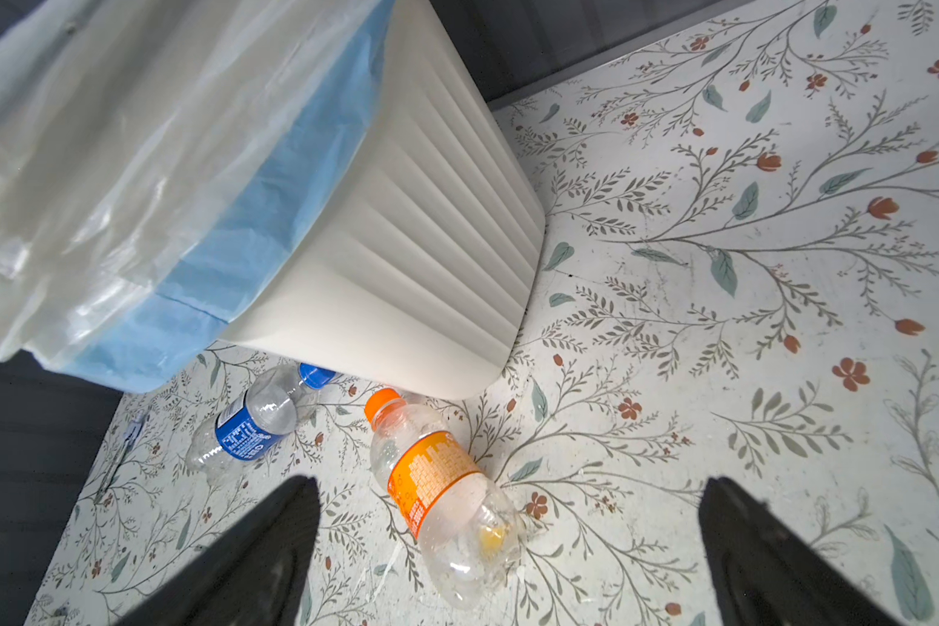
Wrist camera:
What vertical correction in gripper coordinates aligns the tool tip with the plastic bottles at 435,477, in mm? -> 147 down
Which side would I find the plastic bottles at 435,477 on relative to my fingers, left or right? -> left
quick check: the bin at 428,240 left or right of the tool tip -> left
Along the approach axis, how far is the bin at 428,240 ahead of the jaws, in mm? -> 144
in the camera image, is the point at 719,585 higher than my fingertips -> no
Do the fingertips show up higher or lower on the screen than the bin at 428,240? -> lower
